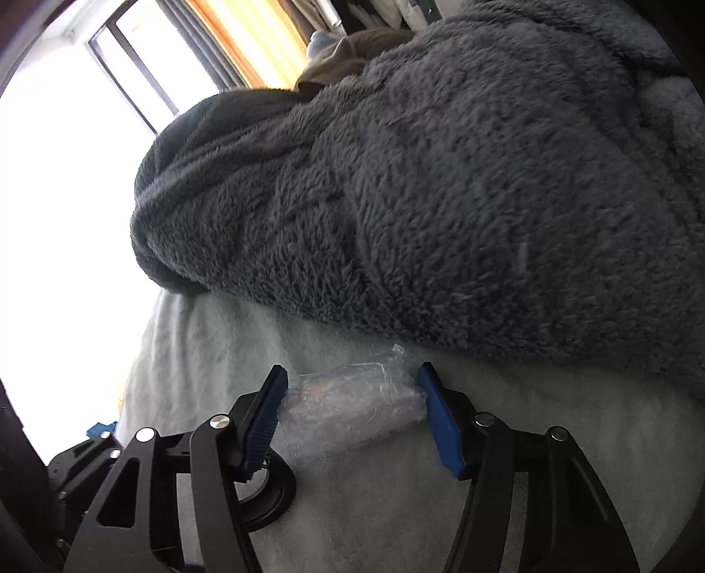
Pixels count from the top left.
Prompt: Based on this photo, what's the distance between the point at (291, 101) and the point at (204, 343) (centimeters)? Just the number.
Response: 26.2

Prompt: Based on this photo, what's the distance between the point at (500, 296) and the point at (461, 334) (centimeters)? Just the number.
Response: 2.4

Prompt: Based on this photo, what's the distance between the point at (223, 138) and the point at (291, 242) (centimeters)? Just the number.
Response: 16.6

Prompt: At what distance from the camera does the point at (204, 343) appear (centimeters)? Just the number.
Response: 20.4

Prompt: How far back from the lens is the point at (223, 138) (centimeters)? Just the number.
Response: 19.6

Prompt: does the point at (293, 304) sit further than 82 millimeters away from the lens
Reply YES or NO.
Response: YES

